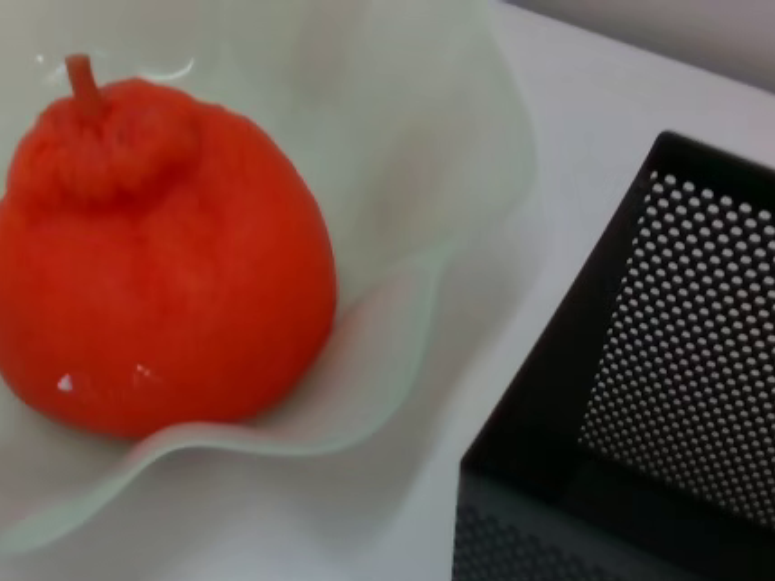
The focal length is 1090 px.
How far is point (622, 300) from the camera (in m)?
0.210
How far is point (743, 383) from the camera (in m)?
0.212
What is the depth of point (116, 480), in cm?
20.9
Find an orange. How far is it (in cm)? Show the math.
Location: (147, 262)
Edge pixels: (90, 431), (228, 111)
Size in the image = √((228 - 90)² + (431 - 111)²) = 348 px
Real size ≈ 8.0 cm
Depth = focal length × real size / size in the image = 1090 × 8.0 / 348 = 25.1 cm
